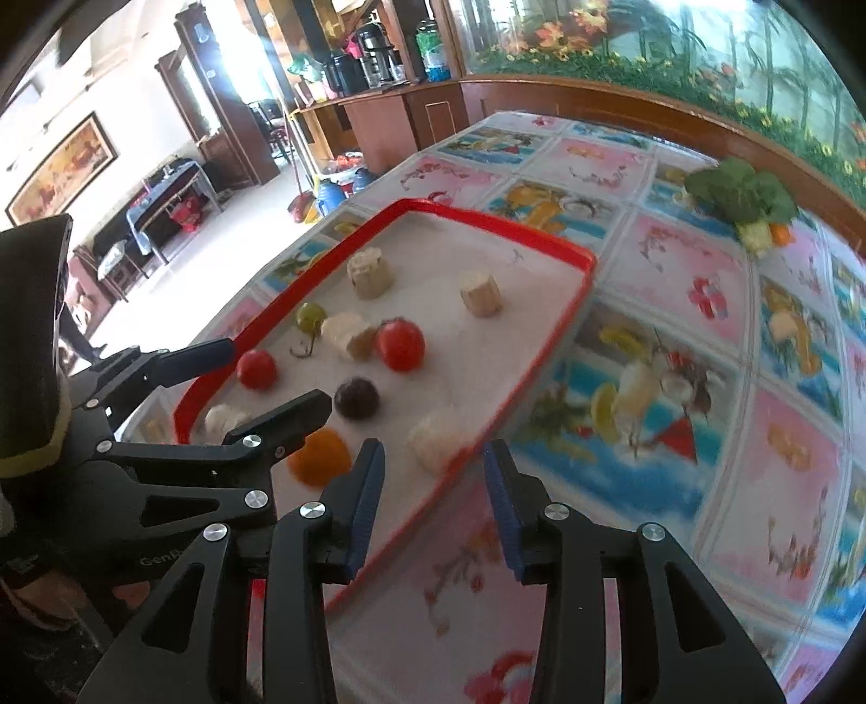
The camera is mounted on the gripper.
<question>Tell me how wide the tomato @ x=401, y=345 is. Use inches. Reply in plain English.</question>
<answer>A grasp on the tomato @ x=401, y=345 requires a jaw opening of about 1.2 inches.</answer>
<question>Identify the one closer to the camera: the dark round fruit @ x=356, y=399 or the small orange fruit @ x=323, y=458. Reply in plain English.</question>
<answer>Of the dark round fruit @ x=356, y=399 and the small orange fruit @ x=323, y=458, the lower depth value goes to the small orange fruit.</answer>
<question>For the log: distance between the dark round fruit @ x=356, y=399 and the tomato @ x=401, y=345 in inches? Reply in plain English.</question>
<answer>Between the dark round fruit @ x=356, y=399 and the tomato @ x=401, y=345, the distance is 1.6 inches.</answer>
